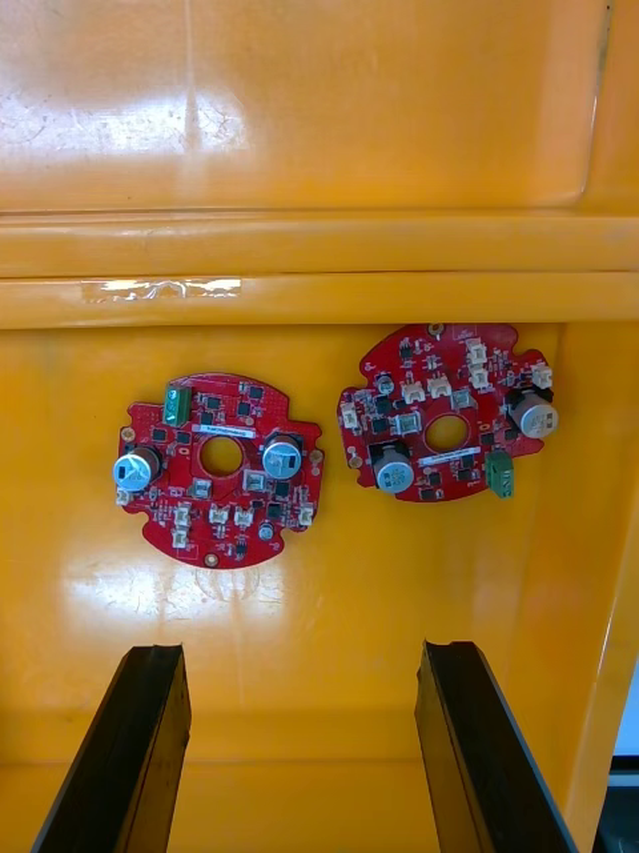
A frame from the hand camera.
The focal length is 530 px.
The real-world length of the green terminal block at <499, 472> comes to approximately 20 millimeters.
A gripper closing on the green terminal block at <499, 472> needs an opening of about 11 millimeters.
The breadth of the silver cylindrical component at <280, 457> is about 16 millimeters.
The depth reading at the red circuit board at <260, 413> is 233 millimeters.
